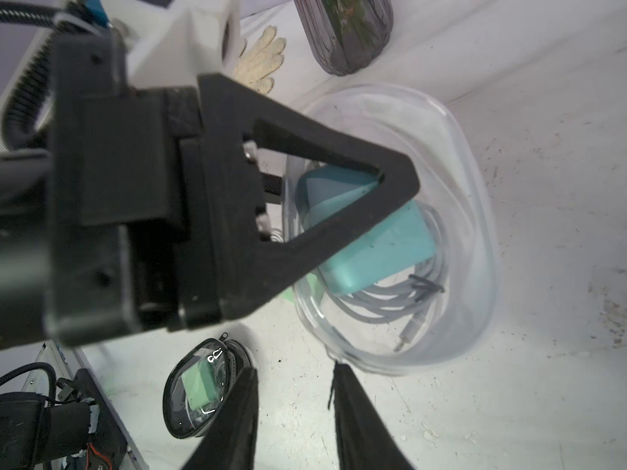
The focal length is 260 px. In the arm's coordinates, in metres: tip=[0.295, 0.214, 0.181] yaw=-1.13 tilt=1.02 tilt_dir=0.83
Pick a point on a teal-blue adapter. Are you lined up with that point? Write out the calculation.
Teal-blue adapter: pixel (380, 248)
Going straight down, the gripper lands at: (395, 372)
Gap right in the image ≈ 0.035 m, ignoring height (the point only appears left of the landing spot because of the viewpoint)
Gap up in the image ≈ 0.042 m
Image right, in the arm's axes = (cos(yaw), sin(yaw)) = (cos(-1.13), sin(-1.13)) = (0.427, -0.904)
Image up, in the arm's axes = (-sin(yaw), cos(yaw)) = (0.904, 0.427)
Move = gap right × image right + gap up × image up = 0.035 × (0.427, -0.904) + 0.042 × (0.904, 0.427) = (0.053, -0.014) m
New position = tip + move = (0.295, 0.214) + (0.053, -0.014) = (0.348, 0.200) m
Distance to move = √(0.053² + (-0.014)²) = 0.055 m
Lined up (within 0.02 m)? 0.055 ≥ 0.02, so no
